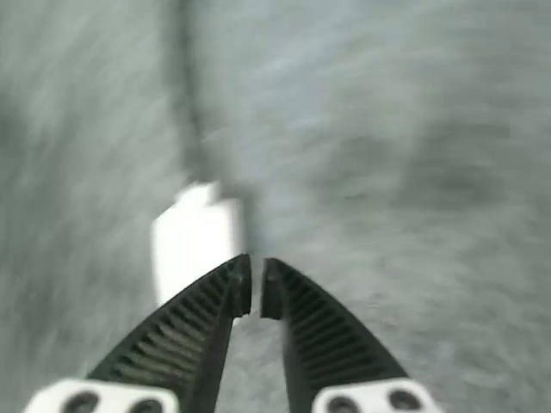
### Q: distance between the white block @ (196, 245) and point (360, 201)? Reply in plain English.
Around 7.3 cm, point to point.

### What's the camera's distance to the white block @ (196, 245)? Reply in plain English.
Its depth is about 17.0 cm.

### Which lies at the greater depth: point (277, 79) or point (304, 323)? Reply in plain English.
That's point (277, 79).

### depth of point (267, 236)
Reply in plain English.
Somewhere near 16.8 cm.

